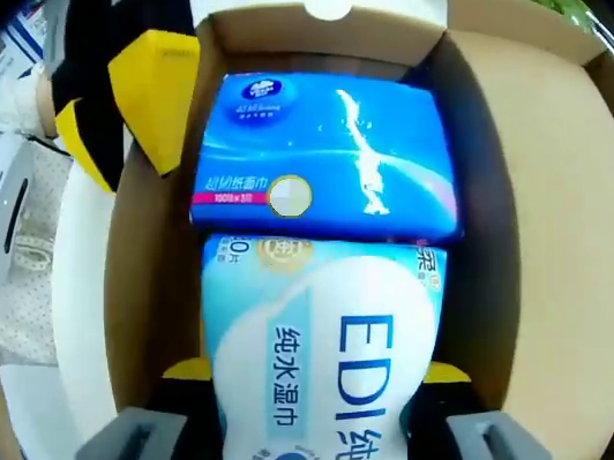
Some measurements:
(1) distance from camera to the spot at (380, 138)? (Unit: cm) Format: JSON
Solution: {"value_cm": 11}
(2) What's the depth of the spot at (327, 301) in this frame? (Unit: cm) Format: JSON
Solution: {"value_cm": 7}
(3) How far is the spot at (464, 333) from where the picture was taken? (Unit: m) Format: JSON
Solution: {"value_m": 0.10}
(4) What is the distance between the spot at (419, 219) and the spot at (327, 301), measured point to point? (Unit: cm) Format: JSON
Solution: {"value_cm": 6}
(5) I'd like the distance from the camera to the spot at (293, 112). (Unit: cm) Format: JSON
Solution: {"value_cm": 11}
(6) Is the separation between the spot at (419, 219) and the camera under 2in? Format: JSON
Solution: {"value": false}
